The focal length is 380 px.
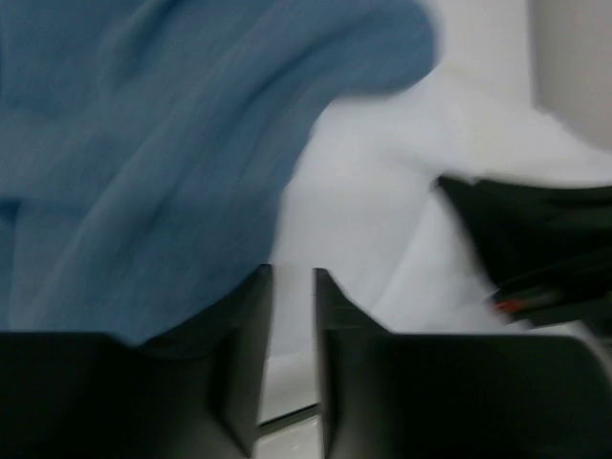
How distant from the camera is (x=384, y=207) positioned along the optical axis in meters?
0.244

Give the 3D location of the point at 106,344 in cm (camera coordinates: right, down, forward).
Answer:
(-1.9, 1.0, 3.5)

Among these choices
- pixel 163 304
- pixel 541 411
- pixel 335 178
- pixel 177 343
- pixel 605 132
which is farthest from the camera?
pixel 605 132

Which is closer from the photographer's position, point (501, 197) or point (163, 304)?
point (163, 304)

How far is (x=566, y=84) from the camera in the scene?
676 mm

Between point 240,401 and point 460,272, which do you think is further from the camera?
point 460,272

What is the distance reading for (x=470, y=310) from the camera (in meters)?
0.284

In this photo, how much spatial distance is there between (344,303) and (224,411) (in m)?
0.045

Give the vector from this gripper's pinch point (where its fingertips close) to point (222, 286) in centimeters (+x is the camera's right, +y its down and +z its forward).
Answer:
(-3.1, 0.7, 1.8)

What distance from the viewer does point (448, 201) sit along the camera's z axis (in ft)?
0.842

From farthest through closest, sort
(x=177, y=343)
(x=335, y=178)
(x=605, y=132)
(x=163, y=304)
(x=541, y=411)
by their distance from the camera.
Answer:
(x=605, y=132) → (x=335, y=178) → (x=163, y=304) → (x=177, y=343) → (x=541, y=411)

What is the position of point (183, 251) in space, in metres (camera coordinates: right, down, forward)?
(-0.053, 0.008, 0.162)

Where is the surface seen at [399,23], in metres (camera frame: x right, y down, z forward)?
(0.056, -0.125, 0.222)

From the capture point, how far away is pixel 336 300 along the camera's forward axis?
10.4 cm

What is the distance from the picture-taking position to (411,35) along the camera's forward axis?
0.224m

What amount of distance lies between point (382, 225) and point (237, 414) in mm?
183

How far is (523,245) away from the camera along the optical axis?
213 mm

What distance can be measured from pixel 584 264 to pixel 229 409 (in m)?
0.191

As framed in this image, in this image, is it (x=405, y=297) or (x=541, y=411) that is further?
(x=405, y=297)

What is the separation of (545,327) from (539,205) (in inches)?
3.01

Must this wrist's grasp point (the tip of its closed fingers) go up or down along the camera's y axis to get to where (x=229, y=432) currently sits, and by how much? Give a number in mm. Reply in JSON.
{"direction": "down", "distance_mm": 23}

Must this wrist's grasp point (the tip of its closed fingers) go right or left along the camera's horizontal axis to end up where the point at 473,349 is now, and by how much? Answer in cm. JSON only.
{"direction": "right", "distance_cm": 2.1}

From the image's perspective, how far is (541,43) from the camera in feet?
2.262

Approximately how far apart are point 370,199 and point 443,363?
209 mm

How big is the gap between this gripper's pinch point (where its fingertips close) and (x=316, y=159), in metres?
0.085

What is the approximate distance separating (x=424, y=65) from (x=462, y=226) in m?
0.106

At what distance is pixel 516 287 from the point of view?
220mm
